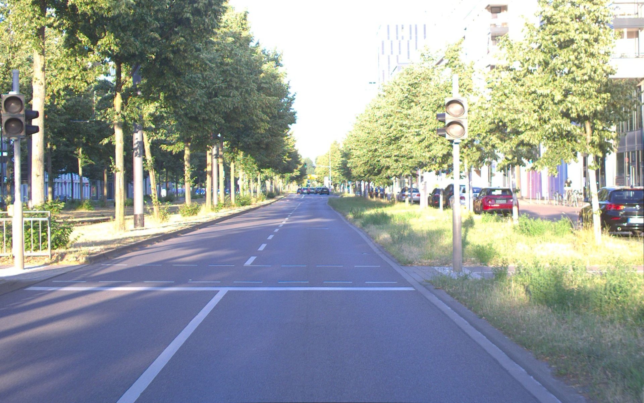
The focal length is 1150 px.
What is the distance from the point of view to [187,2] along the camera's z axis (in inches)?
1292

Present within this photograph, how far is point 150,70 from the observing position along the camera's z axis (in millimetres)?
36205

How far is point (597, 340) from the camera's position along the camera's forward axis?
10493 mm

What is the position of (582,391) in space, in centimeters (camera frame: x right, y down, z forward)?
(189, 139, 827)

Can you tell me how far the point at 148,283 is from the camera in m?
18.5

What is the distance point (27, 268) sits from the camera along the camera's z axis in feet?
66.8

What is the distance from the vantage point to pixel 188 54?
34055 millimetres

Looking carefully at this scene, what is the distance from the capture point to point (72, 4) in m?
26.9

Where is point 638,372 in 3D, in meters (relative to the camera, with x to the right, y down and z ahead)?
(2.32, 1.26, 8.36)

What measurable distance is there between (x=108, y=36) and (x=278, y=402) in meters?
18.6

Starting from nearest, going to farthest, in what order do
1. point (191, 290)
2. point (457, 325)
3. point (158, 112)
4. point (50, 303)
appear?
point (457, 325), point (50, 303), point (191, 290), point (158, 112)

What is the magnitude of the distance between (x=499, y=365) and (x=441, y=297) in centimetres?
627

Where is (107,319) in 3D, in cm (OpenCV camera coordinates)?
(-249, 142, 1347)

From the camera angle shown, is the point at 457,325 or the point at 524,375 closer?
the point at 524,375

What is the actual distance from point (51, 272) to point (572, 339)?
12078 mm

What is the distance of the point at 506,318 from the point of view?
12.6 metres

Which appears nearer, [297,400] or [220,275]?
[297,400]

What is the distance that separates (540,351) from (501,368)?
0.69 m

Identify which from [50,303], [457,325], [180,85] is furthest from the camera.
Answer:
[180,85]

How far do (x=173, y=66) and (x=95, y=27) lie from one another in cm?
831

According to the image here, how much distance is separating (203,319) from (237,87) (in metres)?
41.1

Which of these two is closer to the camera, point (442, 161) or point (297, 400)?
point (297, 400)

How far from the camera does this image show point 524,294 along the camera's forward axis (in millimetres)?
14407
